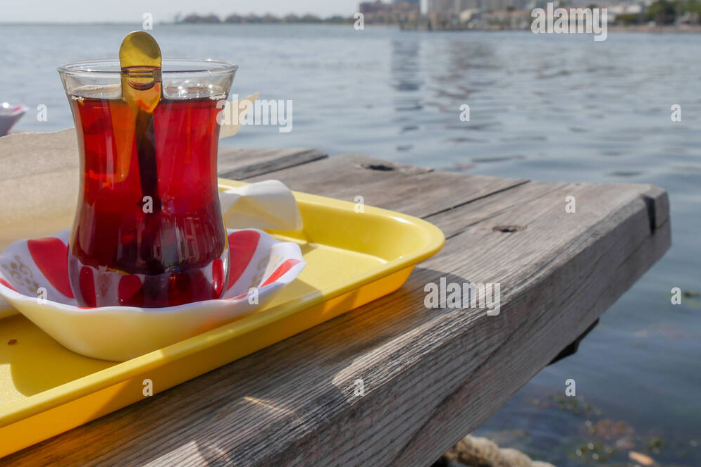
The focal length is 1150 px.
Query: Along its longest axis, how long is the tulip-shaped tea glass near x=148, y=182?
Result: 9.3 centimeters
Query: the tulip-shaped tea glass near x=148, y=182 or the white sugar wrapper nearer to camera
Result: the tulip-shaped tea glass
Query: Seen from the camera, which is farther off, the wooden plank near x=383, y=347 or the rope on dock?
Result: the rope on dock
